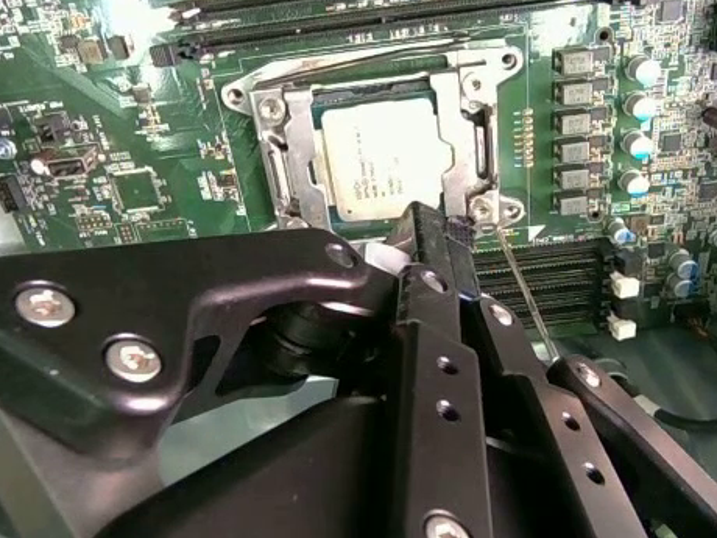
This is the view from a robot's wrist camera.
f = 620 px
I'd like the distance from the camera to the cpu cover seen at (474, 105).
about 0.212 m
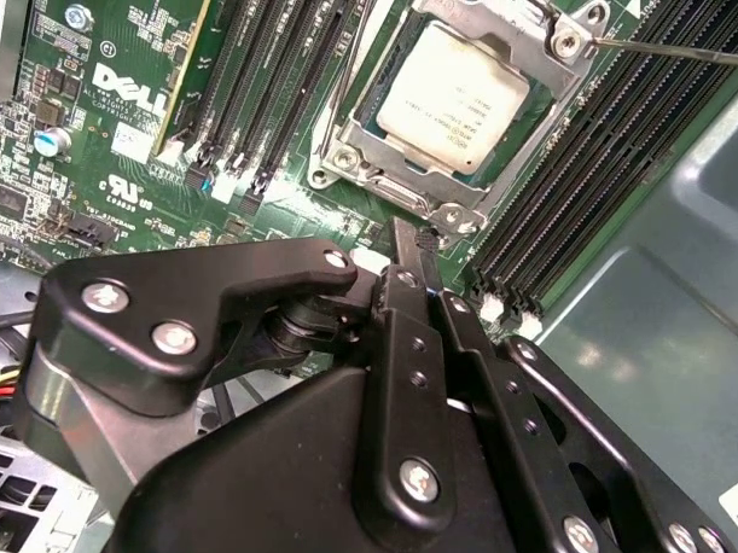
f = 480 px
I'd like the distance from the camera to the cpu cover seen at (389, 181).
about 0.180 m
